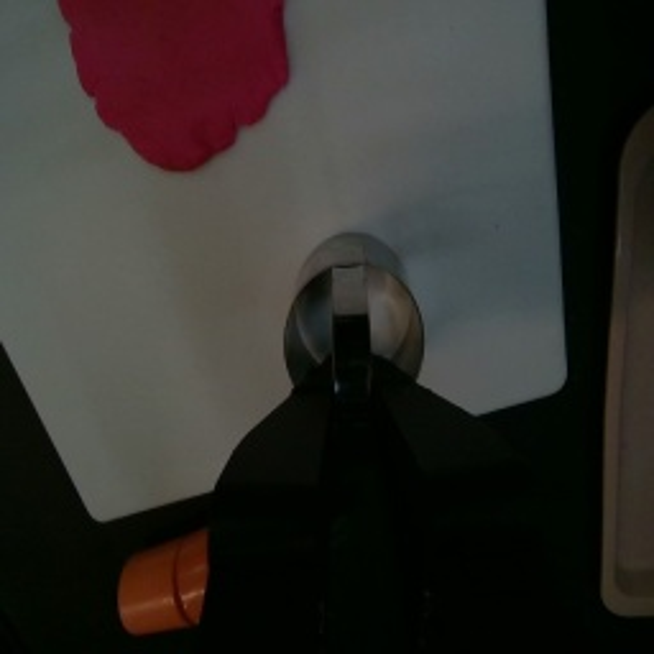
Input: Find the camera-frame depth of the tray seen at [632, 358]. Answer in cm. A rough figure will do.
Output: 19 cm
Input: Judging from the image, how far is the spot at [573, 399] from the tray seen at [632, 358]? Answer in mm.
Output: 30 mm
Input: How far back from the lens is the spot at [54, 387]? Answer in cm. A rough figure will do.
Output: 21 cm
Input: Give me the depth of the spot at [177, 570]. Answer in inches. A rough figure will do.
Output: 9 in
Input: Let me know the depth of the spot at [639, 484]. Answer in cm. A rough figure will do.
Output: 22 cm
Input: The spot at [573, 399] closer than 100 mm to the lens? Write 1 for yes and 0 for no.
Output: 0
